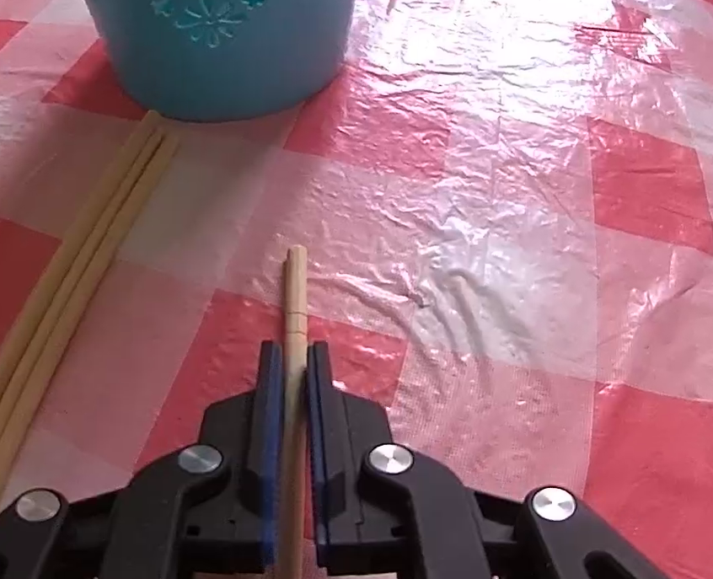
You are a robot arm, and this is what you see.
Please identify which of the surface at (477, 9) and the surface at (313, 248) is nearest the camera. the surface at (313, 248)
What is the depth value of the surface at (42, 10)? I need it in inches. 8.3 inches
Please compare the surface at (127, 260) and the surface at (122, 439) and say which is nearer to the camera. the surface at (122, 439)
